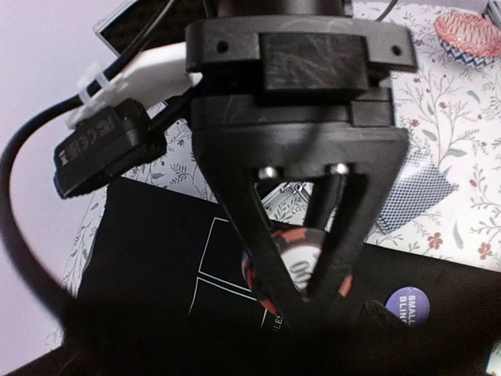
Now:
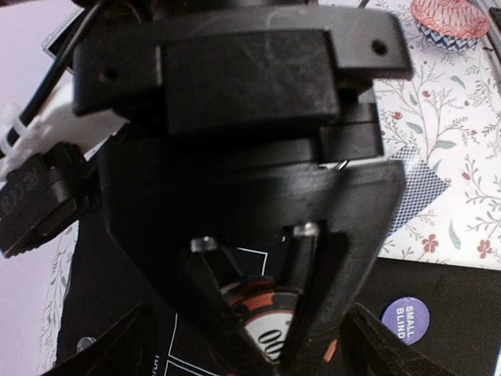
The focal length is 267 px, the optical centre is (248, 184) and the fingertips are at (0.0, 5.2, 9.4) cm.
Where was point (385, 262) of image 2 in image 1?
[393, 253]
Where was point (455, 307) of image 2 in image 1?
[454, 300]
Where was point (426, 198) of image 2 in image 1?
[434, 198]
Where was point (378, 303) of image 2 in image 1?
[383, 290]
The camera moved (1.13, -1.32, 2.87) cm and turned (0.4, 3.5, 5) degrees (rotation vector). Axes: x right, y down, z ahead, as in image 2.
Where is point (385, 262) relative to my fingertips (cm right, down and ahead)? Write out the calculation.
Same point in image 1: (393, 253)
Lens distortion: too large to triangulate
Estimated depth ≈ 21.9 cm
Right of the camera ≈ 12.8 cm
Down from the camera ≈ 7.3 cm
Offset = (right, down, depth) − fingertips = (12.8, 7.3, 21.9) − (0.0, 5.2, 9.4) = (12.8, 2.1, 12.5) cm
If I closed now, would that point be between the fingertips? no
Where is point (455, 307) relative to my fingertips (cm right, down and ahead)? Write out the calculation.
Same point in image 1: (454, 300)
Lens distortion: too large to triangulate
Estimated depth ≈ 17.6 cm
Right of the camera ≈ 19.0 cm
Down from the camera ≈ 11.3 cm
Offset = (right, down, depth) − fingertips = (19.0, 11.3, 17.6) − (0.0, 5.2, 9.4) = (19.0, 6.1, 8.2) cm
If I closed now, would that point be between the fingertips? no
